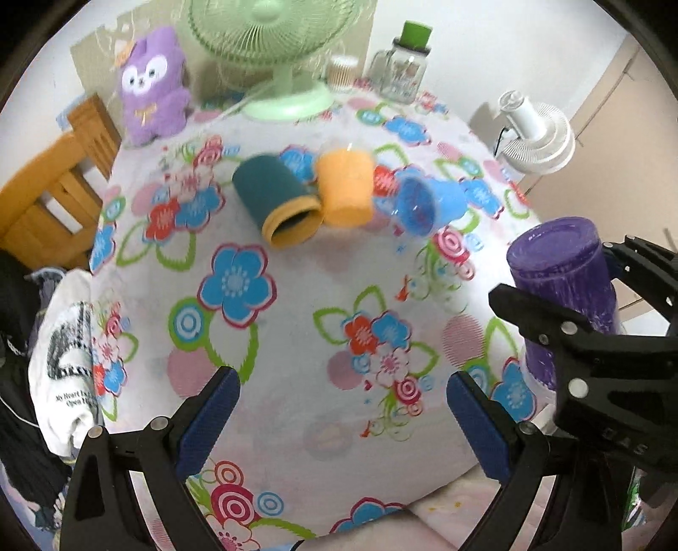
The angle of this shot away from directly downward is 24°.
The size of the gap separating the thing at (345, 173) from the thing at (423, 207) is 40 millimeters.
